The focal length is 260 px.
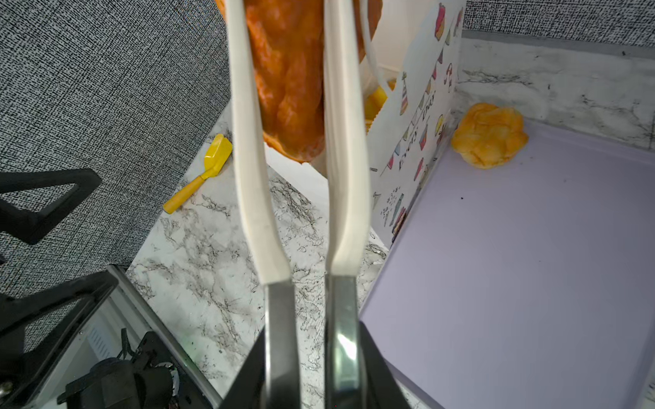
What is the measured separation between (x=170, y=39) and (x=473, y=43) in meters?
0.608

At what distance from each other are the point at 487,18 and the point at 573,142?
252 mm

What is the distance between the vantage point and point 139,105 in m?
0.533

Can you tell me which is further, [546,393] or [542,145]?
[542,145]

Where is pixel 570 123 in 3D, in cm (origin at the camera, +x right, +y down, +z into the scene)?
(33.5, -10.7, 36.9)

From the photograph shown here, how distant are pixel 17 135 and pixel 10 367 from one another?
47.7 centimetres

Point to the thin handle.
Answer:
(366,45)

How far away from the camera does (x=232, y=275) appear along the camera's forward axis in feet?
1.593

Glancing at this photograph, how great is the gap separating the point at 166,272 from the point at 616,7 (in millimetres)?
852

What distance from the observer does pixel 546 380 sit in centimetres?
30.8

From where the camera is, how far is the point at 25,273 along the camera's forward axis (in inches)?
19.18

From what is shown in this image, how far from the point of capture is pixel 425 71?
0.687 feet

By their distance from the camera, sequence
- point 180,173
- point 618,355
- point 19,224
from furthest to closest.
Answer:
1. point 180,173
2. point 618,355
3. point 19,224

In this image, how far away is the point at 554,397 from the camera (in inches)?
11.91

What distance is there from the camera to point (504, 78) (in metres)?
0.417

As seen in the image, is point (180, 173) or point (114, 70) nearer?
point (114, 70)

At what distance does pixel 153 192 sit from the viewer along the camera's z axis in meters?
0.630

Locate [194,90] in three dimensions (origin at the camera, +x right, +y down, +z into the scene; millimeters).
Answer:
(-330, -266, 616)
